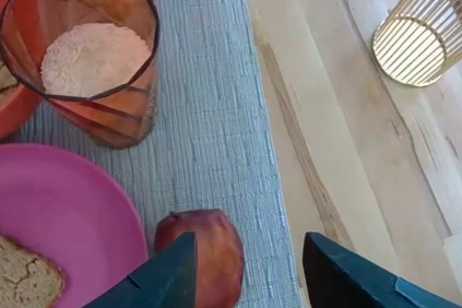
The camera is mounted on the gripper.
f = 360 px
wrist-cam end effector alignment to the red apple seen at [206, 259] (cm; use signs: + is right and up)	[-2.2, -5.9]
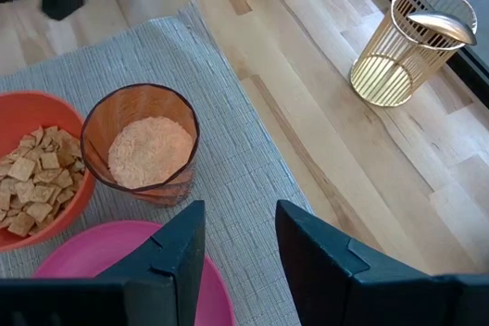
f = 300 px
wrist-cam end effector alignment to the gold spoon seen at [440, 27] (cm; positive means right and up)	[+14.7, +7.5]
